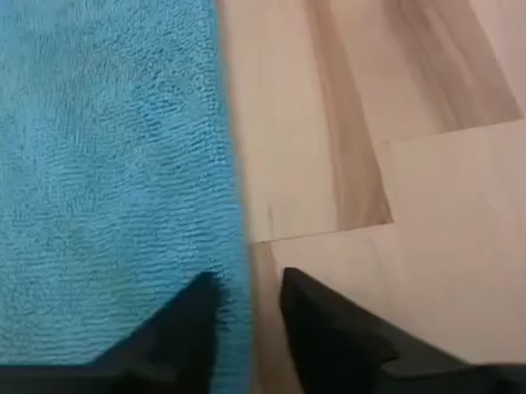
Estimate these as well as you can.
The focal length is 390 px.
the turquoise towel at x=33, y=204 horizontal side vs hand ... Left
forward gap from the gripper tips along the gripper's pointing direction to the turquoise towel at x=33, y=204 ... 0.011 m
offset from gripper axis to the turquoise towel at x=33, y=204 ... Left by 0.062 m, then up by 0.021 m
